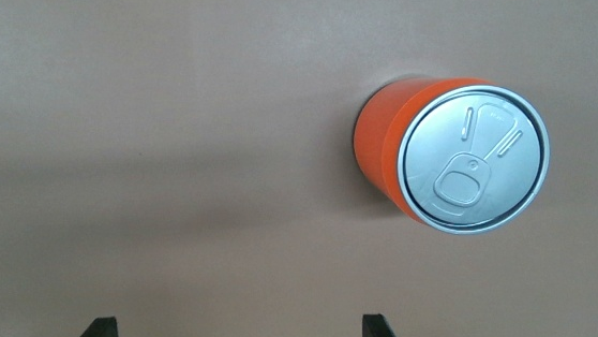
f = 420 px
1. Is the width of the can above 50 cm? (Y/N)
N.
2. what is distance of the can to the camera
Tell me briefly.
About 45.0 cm.
